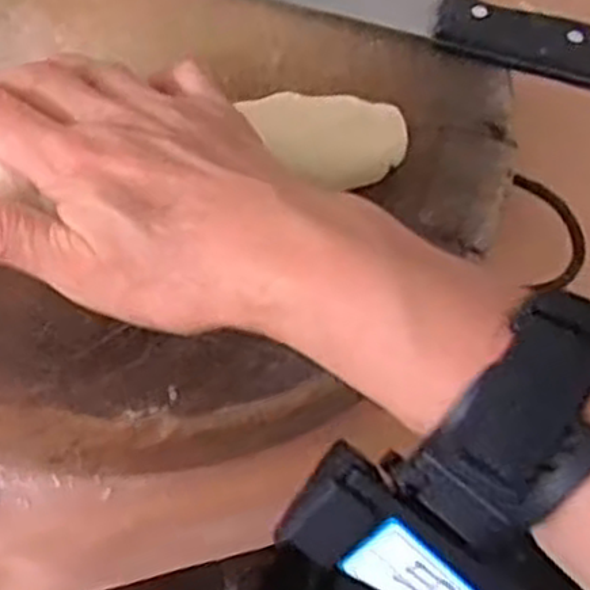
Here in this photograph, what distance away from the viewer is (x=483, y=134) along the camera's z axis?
0.41 meters

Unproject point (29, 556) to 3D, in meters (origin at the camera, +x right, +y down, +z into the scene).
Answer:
(-0.098, 0.097, 0.337)

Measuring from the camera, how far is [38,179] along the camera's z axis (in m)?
0.30

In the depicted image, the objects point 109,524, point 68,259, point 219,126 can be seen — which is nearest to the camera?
point 68,259

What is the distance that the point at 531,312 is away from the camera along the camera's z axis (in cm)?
26.6

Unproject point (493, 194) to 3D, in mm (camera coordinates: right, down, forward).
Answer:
(76, -39, 395)

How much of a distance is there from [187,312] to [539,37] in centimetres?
23.3

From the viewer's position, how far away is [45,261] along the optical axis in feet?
0.94

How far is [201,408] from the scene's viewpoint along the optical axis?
1.061 ft

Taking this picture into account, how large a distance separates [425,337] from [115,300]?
0.302 ft

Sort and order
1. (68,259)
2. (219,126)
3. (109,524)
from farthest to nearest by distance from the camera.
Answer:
(109,524) → (219,126) → (68,259)

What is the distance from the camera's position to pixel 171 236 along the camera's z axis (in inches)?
10.96

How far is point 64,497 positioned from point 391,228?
0.501ft

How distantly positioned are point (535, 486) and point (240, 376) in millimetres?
114

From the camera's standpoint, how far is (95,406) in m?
0.31

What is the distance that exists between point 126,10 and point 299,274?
8.05 inches

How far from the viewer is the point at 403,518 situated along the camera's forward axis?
27.9cm

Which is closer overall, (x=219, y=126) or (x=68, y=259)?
(x=68, y=259)

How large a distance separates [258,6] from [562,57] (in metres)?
0.13

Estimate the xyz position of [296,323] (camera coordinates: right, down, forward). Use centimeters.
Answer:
(0.0, 0.8, 27.5)

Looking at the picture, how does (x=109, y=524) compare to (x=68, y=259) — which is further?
(x=109, y=524)

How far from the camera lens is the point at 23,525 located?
12.95 inches
